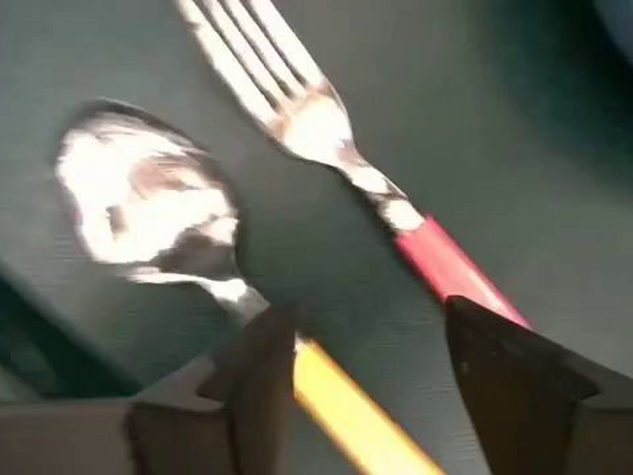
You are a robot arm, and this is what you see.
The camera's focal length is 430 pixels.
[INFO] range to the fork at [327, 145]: 0.144 metres.
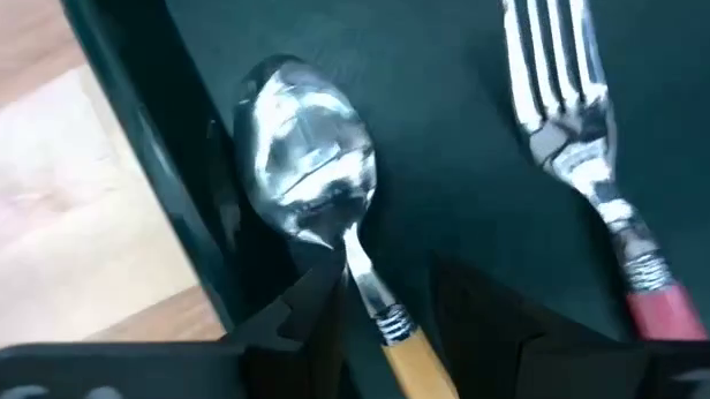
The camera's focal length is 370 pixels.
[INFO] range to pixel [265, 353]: 0.040 metres.
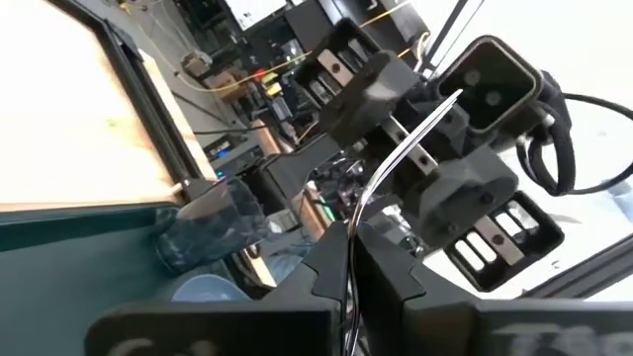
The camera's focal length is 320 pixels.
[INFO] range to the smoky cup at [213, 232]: 0.361 metres.
